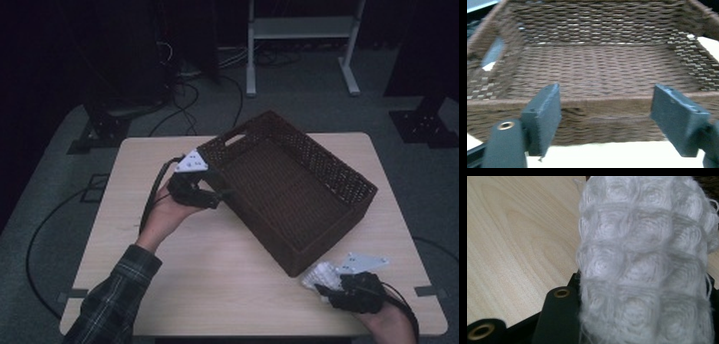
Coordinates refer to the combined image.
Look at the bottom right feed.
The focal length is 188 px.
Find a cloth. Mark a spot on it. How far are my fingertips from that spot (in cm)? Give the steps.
Where the fingertips would meet: pixel (631, 259), depth: about 11.2 cm
Cloth: pixel (645, 222), depth: about 6.8 cm
Ahead = object depth - fingertip depth = 6.8 - 11.2 = -4.4 cm
Right of the fingertips: about 0.1 cm
Down from the fingertips: about -1.6 cm
Total distance = sqrt(ahead^2 + right^2 + down^2) = sqrt((-4.4)^2 + 0.1^2 + (-1.6)^2) = 4.7 cm
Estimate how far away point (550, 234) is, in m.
0.148
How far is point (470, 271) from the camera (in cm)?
13.6
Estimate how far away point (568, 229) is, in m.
0.150
